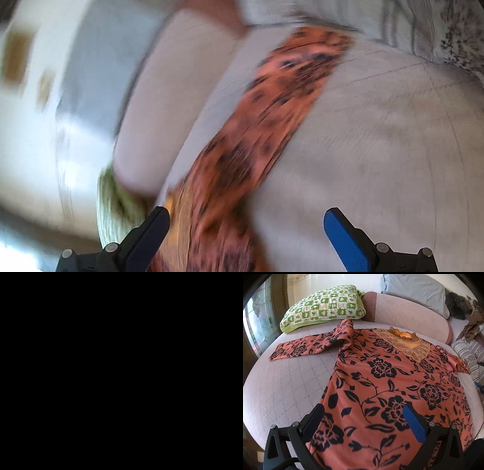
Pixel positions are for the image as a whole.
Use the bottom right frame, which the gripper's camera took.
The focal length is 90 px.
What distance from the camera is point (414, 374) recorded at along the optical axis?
0.220 metres

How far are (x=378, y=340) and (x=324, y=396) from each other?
25.2cm

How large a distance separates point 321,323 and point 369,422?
513 mm

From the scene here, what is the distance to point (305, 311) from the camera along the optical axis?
302mm

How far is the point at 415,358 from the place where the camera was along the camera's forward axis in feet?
0.874

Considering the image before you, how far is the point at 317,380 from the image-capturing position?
0.195 meters

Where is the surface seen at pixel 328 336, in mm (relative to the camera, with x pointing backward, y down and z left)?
(-288, -144, 123)

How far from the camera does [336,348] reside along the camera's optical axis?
27.1cm

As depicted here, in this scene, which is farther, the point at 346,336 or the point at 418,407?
the point at 346,336

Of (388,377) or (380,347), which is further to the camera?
(380,347)

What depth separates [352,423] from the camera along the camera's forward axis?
0.460 ft

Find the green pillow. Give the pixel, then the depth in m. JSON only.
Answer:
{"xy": [322, 305], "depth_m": 0.318}

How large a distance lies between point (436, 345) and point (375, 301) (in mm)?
448

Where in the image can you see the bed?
(280, 388)

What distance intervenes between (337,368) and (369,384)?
81 mm

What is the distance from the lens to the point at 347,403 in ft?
0.526

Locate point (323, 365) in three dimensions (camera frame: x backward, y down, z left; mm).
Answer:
(-223, -31, 102)

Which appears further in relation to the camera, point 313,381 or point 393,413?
point 313,381

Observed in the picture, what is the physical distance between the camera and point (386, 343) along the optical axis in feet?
0.983
